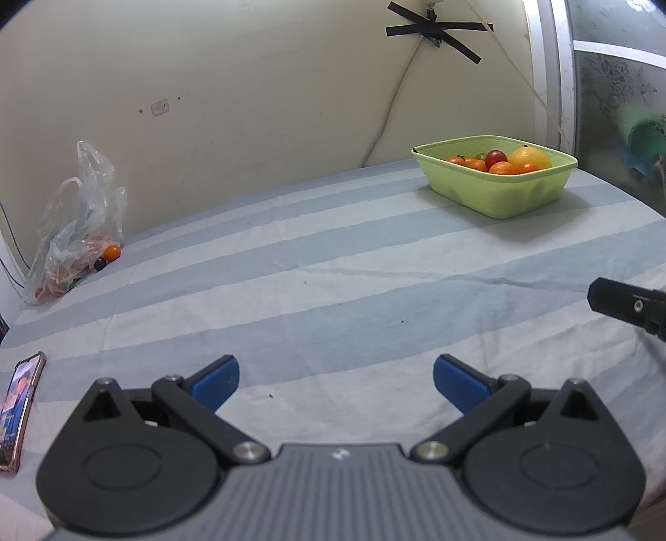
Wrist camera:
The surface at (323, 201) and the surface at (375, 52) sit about 29.3 centimetres from each other.
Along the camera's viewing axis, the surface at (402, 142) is 51.9 centimetres out.
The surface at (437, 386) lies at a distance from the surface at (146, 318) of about 27.3 centimetres.
